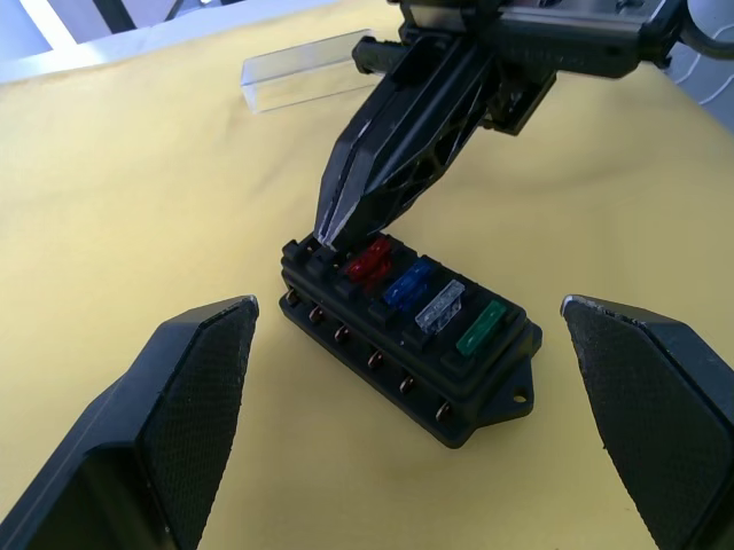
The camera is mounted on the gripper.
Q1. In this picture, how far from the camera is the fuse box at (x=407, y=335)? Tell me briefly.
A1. Depth: 5.4 in.

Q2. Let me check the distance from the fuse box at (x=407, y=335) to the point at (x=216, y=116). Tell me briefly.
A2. About 10.6 in, straight-line.

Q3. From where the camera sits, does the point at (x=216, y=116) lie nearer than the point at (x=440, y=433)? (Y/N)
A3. N

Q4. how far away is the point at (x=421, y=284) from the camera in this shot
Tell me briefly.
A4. Depth: 5.8 in.

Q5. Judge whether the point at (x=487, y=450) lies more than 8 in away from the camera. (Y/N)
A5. N

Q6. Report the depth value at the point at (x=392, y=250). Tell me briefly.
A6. 6.3 in or so.

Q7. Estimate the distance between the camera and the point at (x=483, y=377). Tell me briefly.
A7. 5.2 in from the camera.

